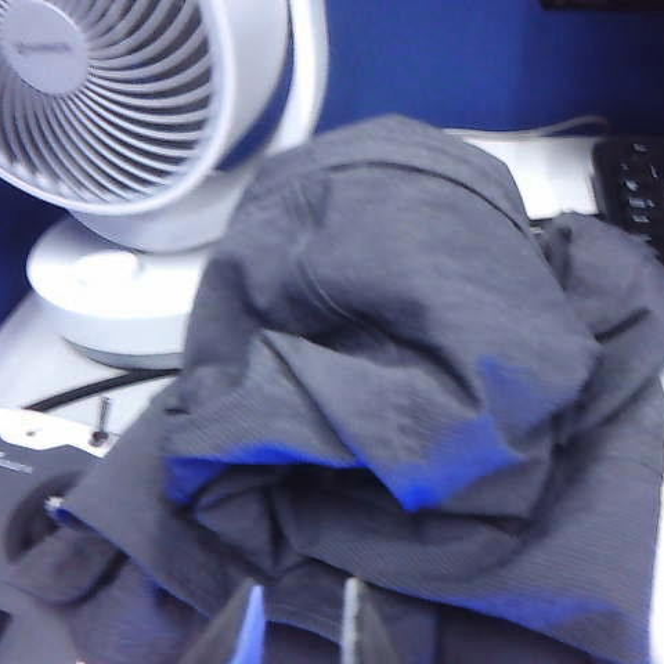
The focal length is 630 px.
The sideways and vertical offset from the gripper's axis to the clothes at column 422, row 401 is 0.026m to the right and 0.034m down.
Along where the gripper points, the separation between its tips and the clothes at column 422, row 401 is 0.096m.
